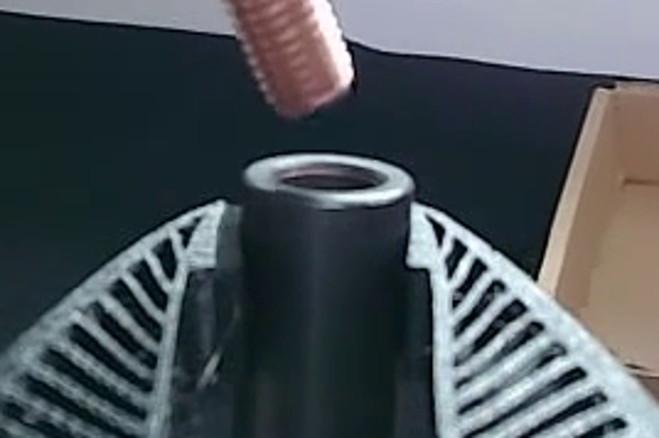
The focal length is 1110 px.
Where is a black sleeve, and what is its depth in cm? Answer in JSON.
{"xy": [323, 326], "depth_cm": 12.4}
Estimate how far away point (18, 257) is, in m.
0.426
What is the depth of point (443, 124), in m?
0.482
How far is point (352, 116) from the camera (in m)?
0.498
